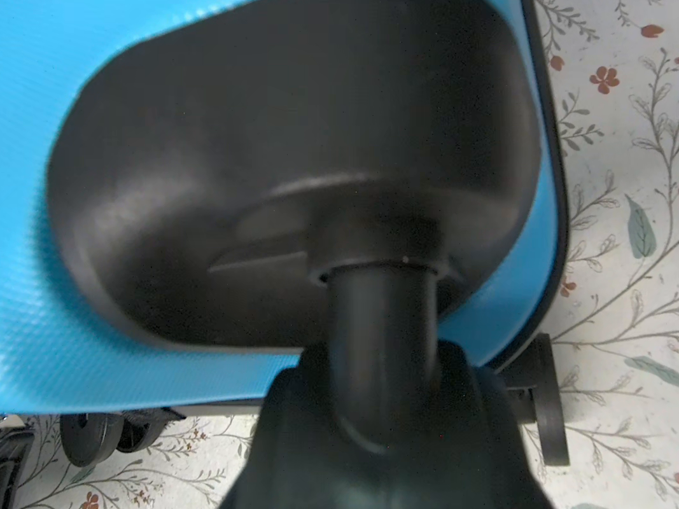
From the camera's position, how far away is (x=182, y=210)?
6.2 centimetres

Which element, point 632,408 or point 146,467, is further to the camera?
point 146,467

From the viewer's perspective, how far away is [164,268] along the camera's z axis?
0.234 feet

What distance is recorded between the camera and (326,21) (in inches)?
2.09

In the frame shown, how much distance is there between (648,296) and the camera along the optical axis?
219mm

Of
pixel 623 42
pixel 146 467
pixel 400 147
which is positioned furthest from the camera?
pixel 146 467

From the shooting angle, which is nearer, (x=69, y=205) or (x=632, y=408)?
(x=69, y=205)

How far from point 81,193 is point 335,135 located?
4.0 centimetres

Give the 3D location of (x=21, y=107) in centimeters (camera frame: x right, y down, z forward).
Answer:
(-5.6, -2.5, 8.2)

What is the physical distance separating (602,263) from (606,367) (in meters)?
0.054

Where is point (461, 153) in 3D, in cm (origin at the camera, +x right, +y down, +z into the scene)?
(1.6, -1.2, 5.3)

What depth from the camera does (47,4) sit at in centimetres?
8.5

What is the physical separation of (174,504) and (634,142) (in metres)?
0.373

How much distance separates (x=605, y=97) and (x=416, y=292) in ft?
0.835

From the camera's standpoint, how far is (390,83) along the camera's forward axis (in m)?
0.052

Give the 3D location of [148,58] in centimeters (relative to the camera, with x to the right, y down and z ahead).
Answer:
(-2.8, -2.7, 6.4)

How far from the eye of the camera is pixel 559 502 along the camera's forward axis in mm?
226

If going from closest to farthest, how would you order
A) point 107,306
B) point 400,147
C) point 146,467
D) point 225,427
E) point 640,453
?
point 400,147
point 107,306
point 640,453
point 225,427
point 146,467

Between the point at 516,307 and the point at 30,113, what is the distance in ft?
0.364

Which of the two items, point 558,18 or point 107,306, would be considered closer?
point 107,306

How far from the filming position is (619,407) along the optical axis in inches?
8.63

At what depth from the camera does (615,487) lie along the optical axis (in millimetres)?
216

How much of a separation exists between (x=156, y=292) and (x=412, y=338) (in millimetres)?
43
